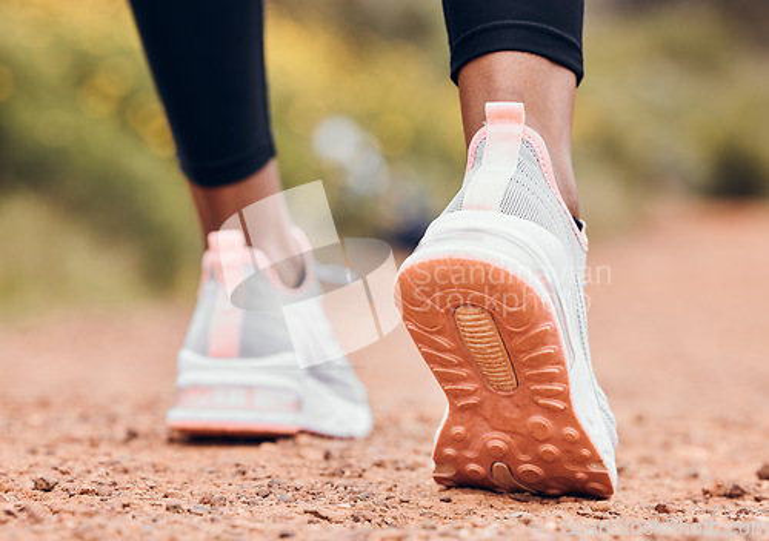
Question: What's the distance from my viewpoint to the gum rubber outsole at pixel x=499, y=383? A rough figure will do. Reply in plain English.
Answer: The gum rubber outsole at pixel x=499, y=383 appears at a camera distance of 649 mm.

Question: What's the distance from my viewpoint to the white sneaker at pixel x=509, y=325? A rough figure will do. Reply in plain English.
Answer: The white sneaker at pixel x=509, y=325 appears at a camera distance of 625 mm.

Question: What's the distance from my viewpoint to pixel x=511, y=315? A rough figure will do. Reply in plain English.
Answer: Pixel x=511, y=315 appears at a camera distance of 621 mm.

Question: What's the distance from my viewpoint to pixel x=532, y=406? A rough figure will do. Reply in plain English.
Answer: Pixel x=532, y=406 appears at a camera distance of 650 mm.

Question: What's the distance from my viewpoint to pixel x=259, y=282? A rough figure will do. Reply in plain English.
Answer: Pixel x=259, y=282 appears at a camera distance of 876 mm.

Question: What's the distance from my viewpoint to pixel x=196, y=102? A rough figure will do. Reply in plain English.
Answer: Pixel x=196, y=102 appears at a camera distance of 859 mm.

